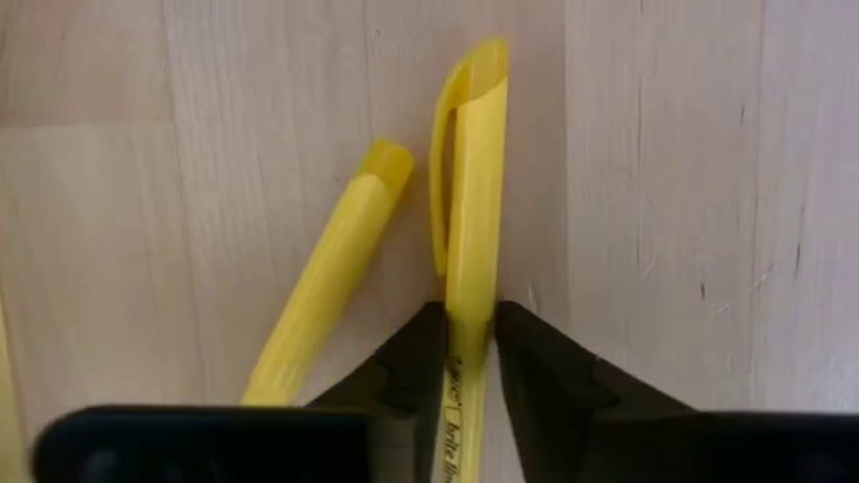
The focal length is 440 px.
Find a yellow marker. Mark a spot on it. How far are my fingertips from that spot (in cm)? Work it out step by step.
Where the fingertips would meet: at (473, 321), depth ≈ 11.0 cm
Yellow marker: at (338, 262), depth ≈ 8.9 cm
Ahead = object depth - fingertip depth = 8.9 - 11.0 = -2.1 cm
Right of the fingertips ≈ -2.9 cm
Down from the fingertips ≈ -1.6 cm
Distance = √(ahead² + right² + down²) = √((-2.1)² + (-2.9)² + (-1.6)²) = 3.9 cm
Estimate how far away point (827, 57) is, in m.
0.10
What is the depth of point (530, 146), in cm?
9.7
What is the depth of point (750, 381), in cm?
10.4
